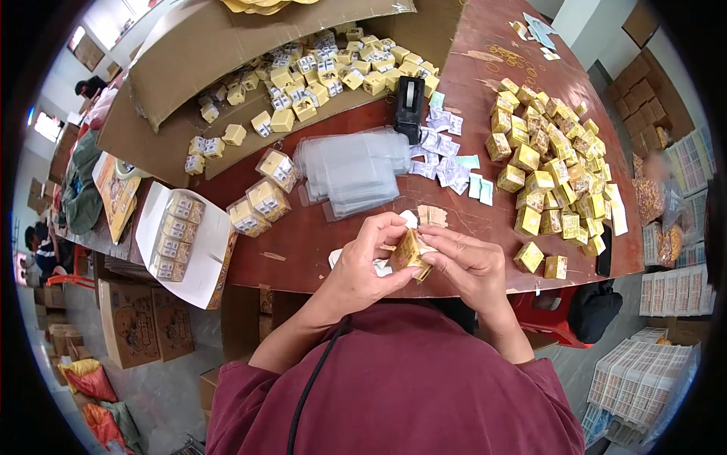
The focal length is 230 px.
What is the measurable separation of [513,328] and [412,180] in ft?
1.095

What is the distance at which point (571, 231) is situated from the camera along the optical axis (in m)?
0.361

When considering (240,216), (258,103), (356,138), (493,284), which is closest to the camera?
(493,284)

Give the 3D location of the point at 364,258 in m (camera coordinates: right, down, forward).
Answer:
(-0.004, 0.032, 0.262)

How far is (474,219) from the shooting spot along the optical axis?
1.437 feet

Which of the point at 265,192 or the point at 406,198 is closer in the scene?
the point at 265,192

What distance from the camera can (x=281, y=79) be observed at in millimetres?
431

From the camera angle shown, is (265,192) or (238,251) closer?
(265,192)

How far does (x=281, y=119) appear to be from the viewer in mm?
444

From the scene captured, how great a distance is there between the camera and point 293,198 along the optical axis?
457mm

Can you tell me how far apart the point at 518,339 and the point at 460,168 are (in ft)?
1.140

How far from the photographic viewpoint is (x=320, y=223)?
44.8 centimetres

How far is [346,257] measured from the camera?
0.875 feet

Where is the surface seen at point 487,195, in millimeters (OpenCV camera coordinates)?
(255, -76, 444)

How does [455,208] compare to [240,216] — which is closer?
[240,216]

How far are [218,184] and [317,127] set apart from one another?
27.7 cm

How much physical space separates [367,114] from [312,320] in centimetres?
45.1

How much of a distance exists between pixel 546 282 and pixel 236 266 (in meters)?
0.691

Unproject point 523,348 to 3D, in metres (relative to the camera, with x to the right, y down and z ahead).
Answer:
(0.246, 0.187, 0.272)

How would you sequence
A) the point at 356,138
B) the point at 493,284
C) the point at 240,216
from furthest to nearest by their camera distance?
the point at 356,138 → the point at 240,216 → the point at 493,284

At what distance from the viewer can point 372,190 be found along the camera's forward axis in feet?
1.415

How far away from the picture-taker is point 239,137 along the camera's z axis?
0.457 metres

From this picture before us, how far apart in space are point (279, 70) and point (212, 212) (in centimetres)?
36.4
